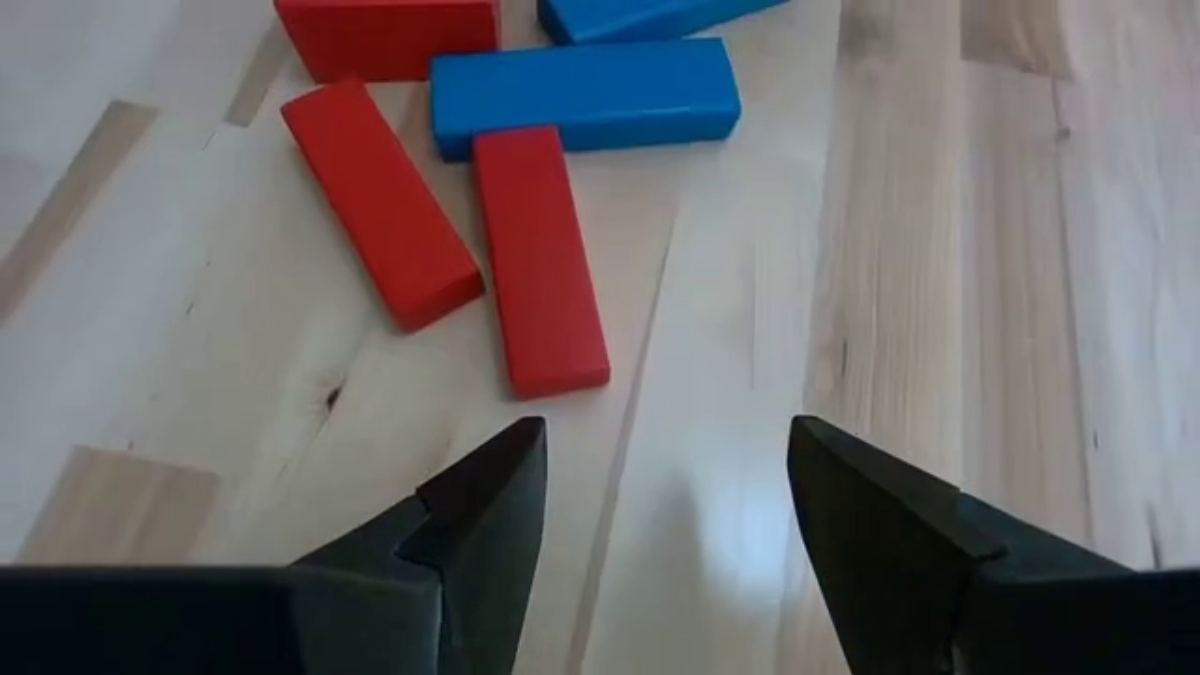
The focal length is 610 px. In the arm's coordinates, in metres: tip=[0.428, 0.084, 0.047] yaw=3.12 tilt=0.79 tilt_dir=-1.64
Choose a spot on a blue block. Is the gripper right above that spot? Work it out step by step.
Blue block: pixel (582, 94)
Spot straight below the gripper: (645, 494)
Gap right in the picture: about -0.018 m
Gap up in the picture: about 0.112 m
Picture right, in the arm's axes = (cos(yaw), sin(yaw)) = (cos(3.12), sin(3.12)) = (-1.000, 0.022)
Picture up, in the arm's axes = (-sin(yaw), cos(yaw)) = (-0.022, -1.000)
Move = gap right * picture right + gap up * picture up = -0.018 * (-1.000, 0.022) + 0.112 * (-0.022, -1.000) = (0.016, -0.112) m
New position = tip + move = (0.428, 0.084) + (0.016, -0.112) = (0.444, -0.028) m
Length of the move = sqrt(0.016^2 + (-0.112)^2) = 0.113 m
Lined up (within 0.02 m)? 0.113 >= 0.02, so no
